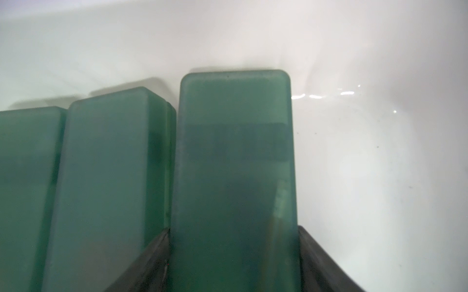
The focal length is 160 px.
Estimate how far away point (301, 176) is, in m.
0.115
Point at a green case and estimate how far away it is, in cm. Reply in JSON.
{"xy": [234, 240], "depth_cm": 8.0}
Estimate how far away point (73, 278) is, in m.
0.091
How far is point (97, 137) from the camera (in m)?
0.106
